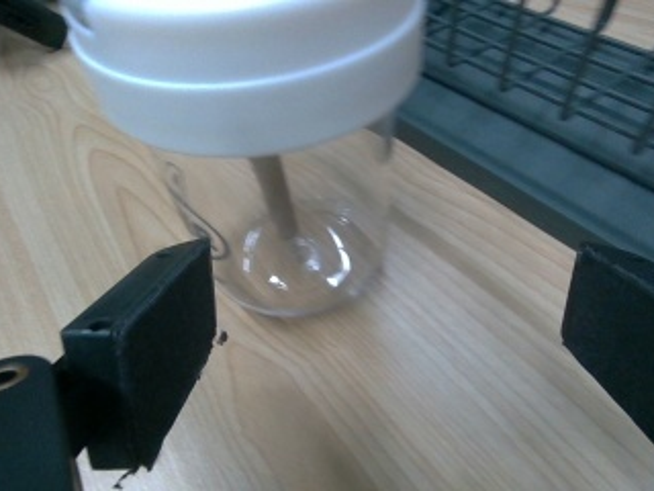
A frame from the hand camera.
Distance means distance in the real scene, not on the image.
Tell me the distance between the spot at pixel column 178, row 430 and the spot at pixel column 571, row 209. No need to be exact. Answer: 17 cm
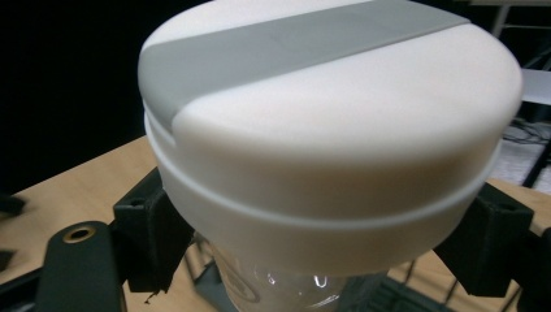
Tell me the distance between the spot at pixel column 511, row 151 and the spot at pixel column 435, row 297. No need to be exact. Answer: 163 cm
